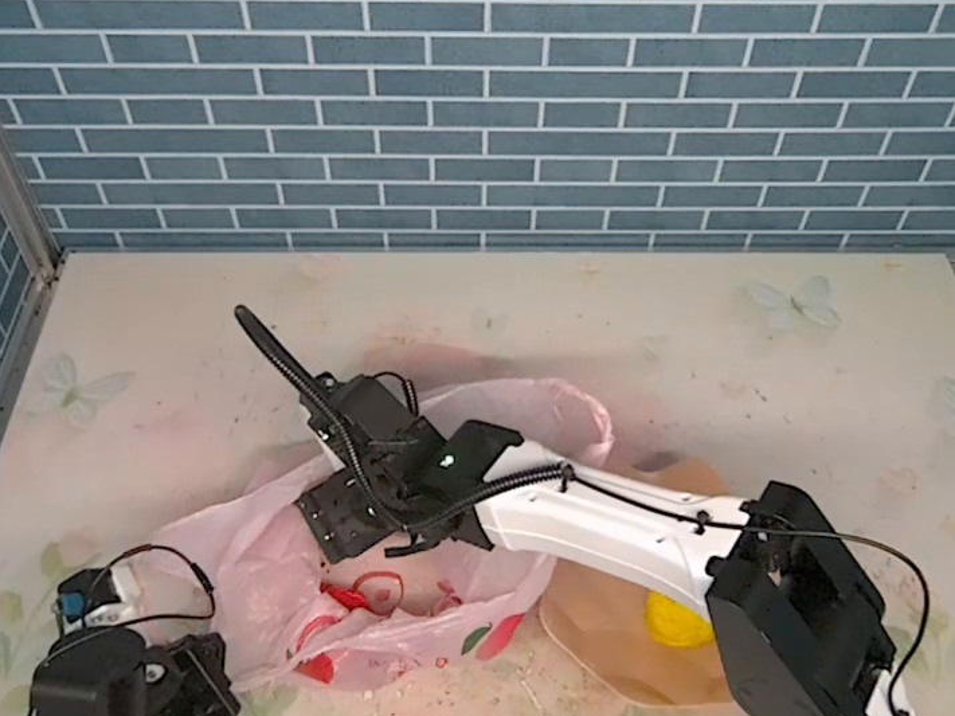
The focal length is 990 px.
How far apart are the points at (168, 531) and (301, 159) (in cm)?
51.9
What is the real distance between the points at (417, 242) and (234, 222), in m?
0.231
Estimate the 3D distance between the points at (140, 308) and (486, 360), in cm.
42.2
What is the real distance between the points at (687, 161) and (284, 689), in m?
0.729
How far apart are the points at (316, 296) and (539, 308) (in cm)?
27.1
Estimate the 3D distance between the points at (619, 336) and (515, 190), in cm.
21.9
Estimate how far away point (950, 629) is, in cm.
93.0
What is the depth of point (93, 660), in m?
0.600
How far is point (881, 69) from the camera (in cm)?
107.4
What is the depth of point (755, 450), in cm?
106.6
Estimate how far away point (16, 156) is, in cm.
115.0
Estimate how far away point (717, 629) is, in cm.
54.1
